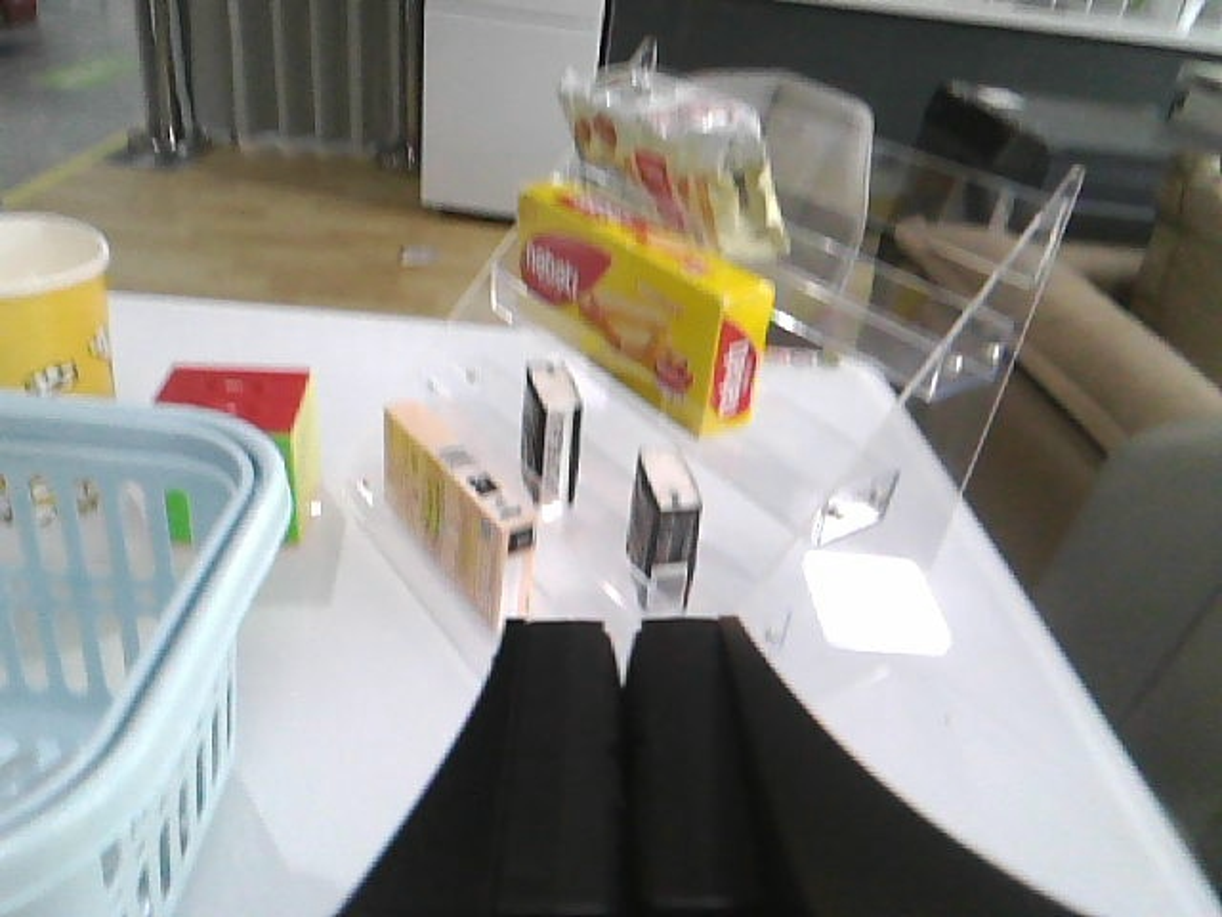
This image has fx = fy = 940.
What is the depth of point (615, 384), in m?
0.559
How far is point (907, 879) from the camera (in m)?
0.069
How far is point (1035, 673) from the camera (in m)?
0.606
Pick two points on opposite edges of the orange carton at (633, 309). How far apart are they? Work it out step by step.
Physical span ≈ 8.6 cm
Endpoints: (605, 365), (671, 236)
Span in pixels = √((671 - 605)² + (365 - 236)²) = 145 px
